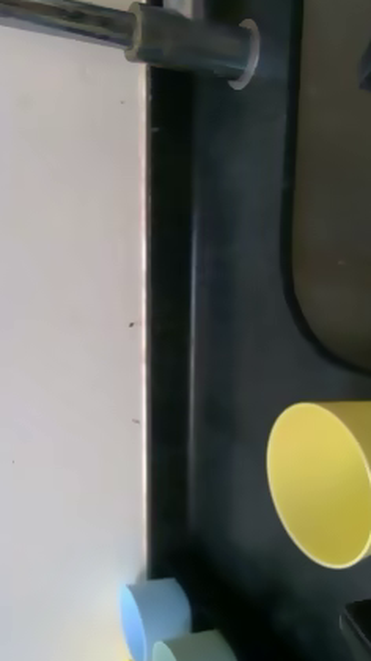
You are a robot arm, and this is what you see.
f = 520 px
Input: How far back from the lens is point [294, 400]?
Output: The distance from the camera to point [294, 400] is 372 millimetres.
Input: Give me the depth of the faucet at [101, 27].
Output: Measured from the camera, the faucet at [101, 27] is 354 millimetres away.
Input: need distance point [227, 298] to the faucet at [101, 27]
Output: In the real scene, point [227, 298] and the faucet at [101, 27] are separated by 222 millimetres, point to point.
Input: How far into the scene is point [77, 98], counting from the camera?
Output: From where the picture was taken, point [77, 98] is about 467 millimetres away.
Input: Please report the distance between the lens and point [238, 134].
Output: Along the camera's viewing axis, point [238, 134] is 417 millimetres out.
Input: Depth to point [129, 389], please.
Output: Point [129, 389] appears at a camera distance of 530 millimetres.
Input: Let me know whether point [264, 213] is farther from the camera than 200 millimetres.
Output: yep
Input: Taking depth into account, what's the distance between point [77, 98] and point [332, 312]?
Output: The distance of point [77, 98] from point [332, 312] is about 302 millimetres.
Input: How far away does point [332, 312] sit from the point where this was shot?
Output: The range from the camera to point [332, 312] is 343 millimetres.
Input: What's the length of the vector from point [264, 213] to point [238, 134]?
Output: A straight line from point [264, 213] to point [238, 134] would be 75 millimetres long.
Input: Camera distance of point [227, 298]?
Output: From the lens, point [227, 298] is about 451 millimetres away.
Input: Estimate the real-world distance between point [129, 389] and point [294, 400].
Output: As the crow flies, point [129, 389] to point [294, 400] is 209 millimetres.
